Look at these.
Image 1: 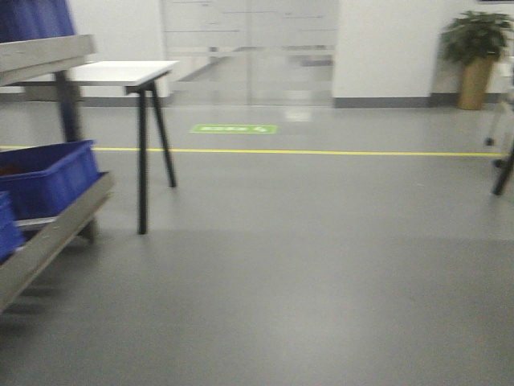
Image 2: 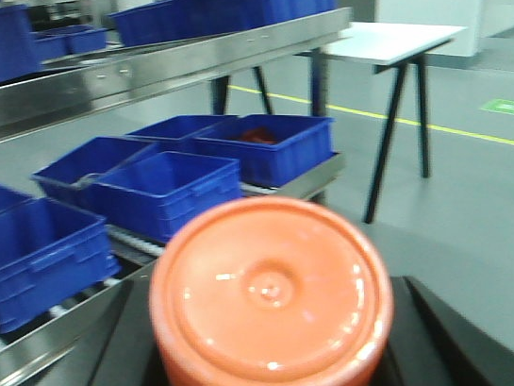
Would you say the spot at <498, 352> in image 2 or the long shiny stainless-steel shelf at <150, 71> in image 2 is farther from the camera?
the long shiny stainless-steel shelf at <150, 71> in image 2

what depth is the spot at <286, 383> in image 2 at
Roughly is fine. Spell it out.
eight centimetres

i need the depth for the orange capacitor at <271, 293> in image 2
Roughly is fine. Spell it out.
nine centimetres

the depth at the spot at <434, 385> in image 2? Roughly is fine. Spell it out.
eight centimetres

